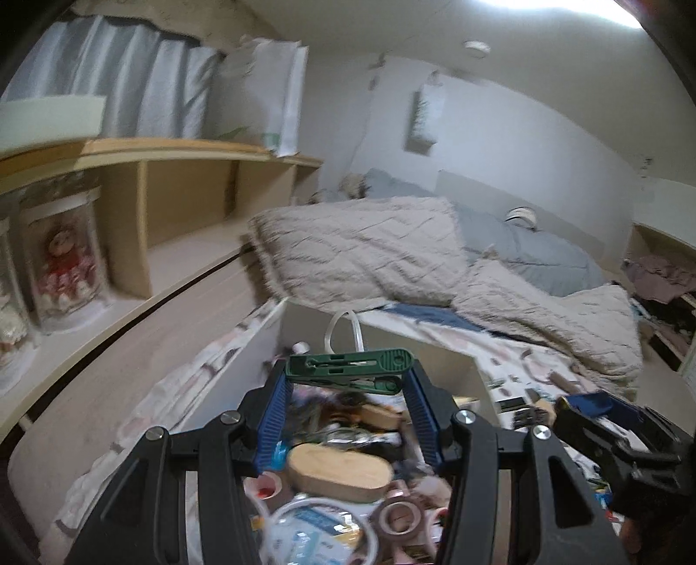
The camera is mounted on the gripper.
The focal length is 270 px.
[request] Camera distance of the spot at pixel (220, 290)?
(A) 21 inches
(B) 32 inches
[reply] (A) 21 inches
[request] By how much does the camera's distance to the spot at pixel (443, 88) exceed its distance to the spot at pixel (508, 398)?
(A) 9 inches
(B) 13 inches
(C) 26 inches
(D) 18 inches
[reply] (D) 18 inches
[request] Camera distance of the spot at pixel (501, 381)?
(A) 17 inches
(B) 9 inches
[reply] (A) 17 inches
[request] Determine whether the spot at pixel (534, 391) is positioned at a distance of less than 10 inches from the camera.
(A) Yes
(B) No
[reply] (B) No
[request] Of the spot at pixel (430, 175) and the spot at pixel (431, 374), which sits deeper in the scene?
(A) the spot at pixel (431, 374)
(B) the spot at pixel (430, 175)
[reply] (B) the spot at pixel (430, 175)
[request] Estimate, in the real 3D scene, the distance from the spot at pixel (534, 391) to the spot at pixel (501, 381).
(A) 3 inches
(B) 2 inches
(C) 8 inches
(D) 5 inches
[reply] (A) 3 inches
